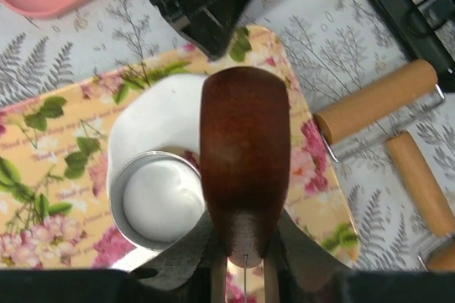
If this photo were mirrored top-to-bottom, would the brown wooden handle at 405,155 appear on the left or right of the dark wooden handle at 245,131? Answer: Right.
Would a stick that only spans the distance from the camera to the brown wooden handle at 405,155 be long enough to touch the dark wooden handle at 245,131 from the camera? Answer: Yes.
If the camera focused exactly on the brown wooden handle at 405,155, would the dark wooden handle at 245,131 be blurred because it lies behind the focus or in front of the focus? Answer: In front of the focus.
